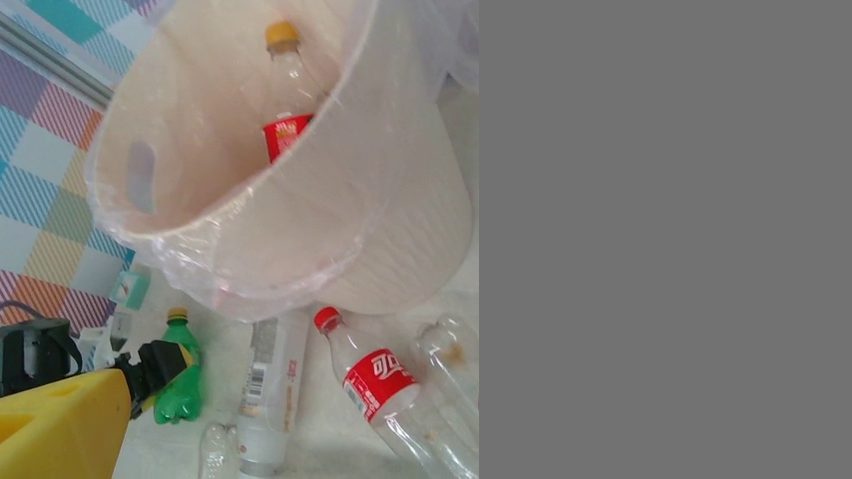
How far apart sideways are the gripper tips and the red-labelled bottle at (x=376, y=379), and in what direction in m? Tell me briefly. 0.072 m to the right.
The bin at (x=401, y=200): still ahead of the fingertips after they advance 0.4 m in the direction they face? no
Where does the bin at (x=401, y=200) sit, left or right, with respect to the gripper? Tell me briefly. My answer: right.
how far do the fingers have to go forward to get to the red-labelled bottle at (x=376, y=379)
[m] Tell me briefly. 0.203 m in the pointing direction.
